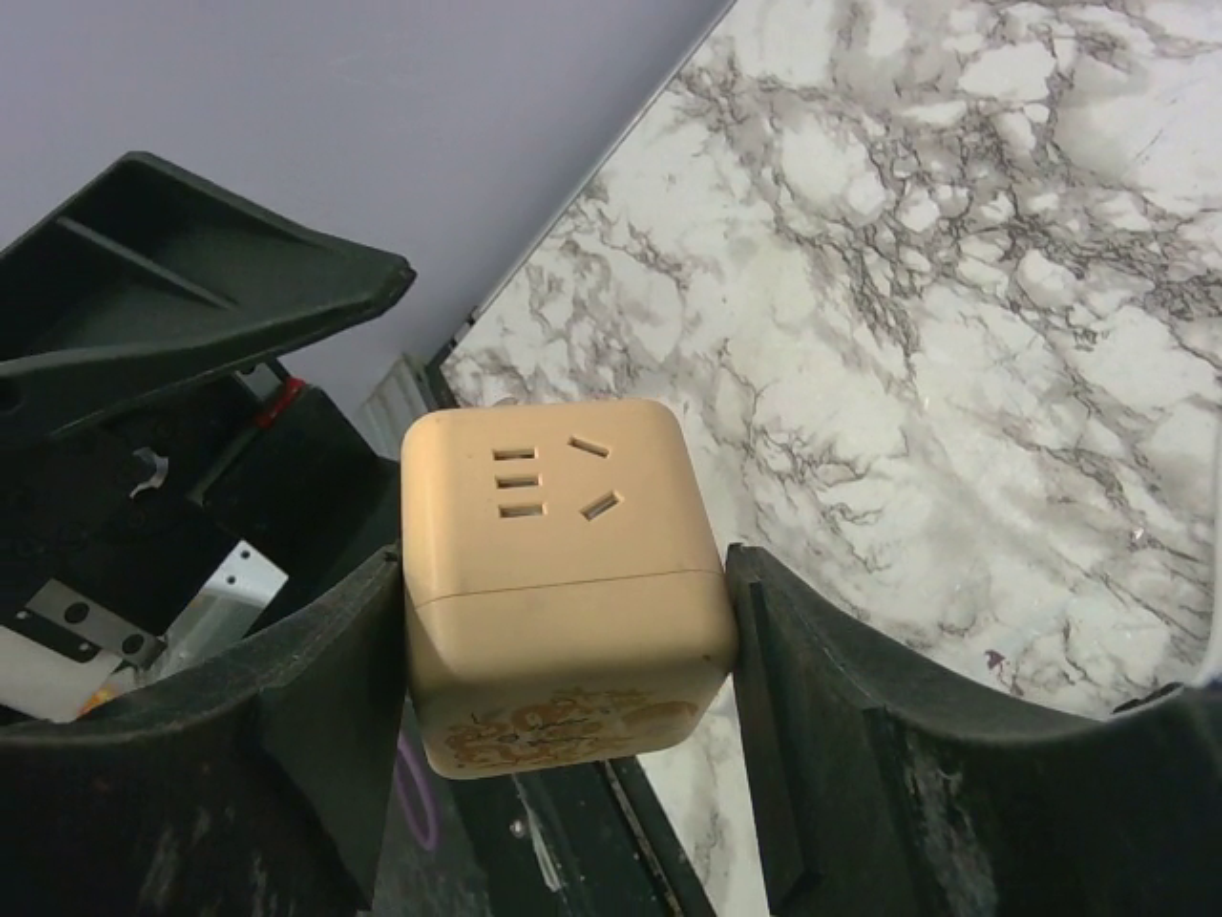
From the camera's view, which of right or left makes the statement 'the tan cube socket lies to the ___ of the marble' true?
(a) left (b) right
(a) left
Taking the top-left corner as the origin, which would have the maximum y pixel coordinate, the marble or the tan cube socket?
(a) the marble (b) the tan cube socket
(b) the tan cube socket
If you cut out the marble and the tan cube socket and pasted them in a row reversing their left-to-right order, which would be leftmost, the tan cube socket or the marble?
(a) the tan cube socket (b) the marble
(b) the marble
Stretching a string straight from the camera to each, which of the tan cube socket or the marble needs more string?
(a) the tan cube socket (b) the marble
(b) the marble
